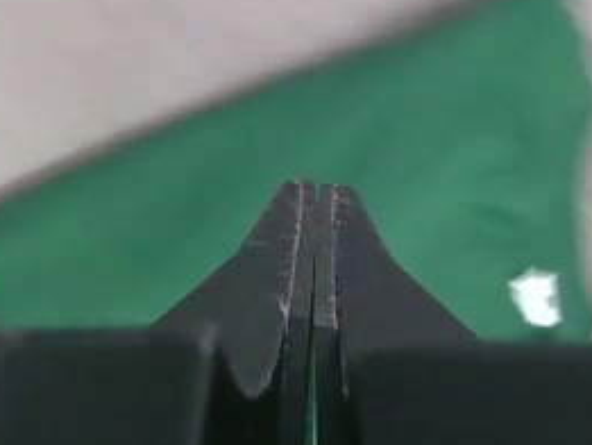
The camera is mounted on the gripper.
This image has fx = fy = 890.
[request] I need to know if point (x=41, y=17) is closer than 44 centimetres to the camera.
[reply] Yes.
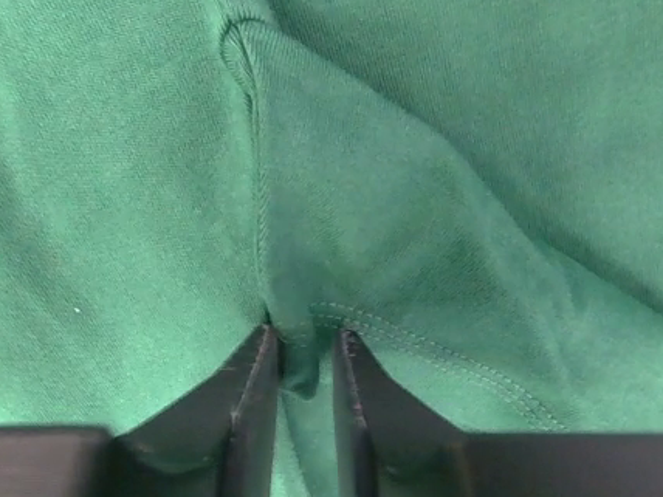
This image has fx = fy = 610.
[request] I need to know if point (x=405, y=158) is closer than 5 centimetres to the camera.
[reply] No.
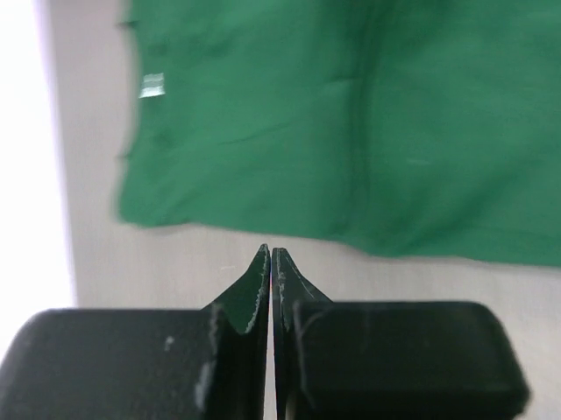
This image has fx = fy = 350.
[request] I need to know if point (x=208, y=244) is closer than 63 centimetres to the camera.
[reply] Yes.
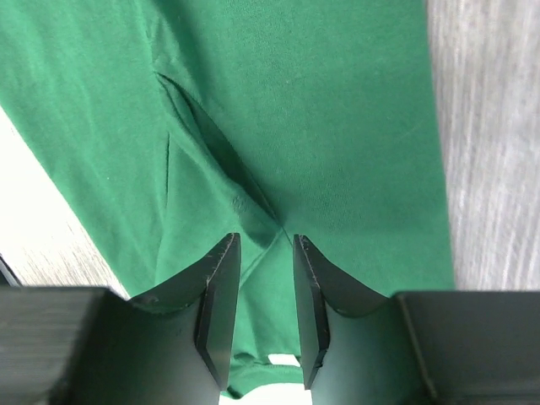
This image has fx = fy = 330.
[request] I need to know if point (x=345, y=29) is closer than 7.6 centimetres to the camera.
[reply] No.
